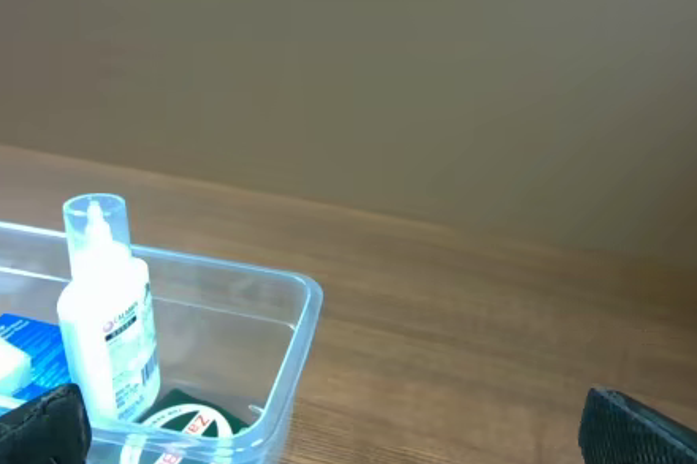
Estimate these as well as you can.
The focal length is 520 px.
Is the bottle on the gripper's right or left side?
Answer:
left
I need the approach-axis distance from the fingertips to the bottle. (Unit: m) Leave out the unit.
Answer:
0.150
